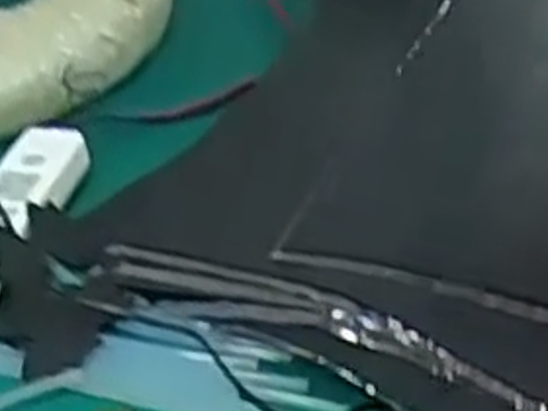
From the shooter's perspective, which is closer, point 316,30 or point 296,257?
point 296,257

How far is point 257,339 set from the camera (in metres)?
0.721

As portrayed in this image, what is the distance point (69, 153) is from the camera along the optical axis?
34.60 inches

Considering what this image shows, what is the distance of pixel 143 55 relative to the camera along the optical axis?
3.288 ft

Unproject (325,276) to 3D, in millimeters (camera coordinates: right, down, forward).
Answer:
(31, 43, 708)

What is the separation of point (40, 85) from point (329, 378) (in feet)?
1.195

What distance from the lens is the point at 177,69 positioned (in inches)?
41.11

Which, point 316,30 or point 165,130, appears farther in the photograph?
point 316,30

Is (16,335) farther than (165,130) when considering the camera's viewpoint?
No

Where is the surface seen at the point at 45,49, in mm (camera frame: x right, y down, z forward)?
(-179, -122, 930)

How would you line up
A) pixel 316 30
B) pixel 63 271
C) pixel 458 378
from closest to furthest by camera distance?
pixel 458 378, pixel 63 271, pixel 316 30

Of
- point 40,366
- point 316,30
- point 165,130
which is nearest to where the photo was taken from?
point 40,366

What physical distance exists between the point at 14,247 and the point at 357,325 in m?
0.245

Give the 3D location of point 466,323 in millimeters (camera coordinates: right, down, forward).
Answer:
(108, 67, 672)

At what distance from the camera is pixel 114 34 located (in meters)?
0.974

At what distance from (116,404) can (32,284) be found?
113 millimetres

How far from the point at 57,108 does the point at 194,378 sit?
313 millimetres

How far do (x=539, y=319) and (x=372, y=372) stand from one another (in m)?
0.096

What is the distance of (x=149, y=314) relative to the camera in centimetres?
75.9

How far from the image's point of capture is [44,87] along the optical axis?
3.023ft

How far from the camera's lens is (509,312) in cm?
67.4

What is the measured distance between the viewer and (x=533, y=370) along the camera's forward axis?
65.1 centimetres

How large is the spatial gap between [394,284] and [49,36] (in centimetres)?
39.1
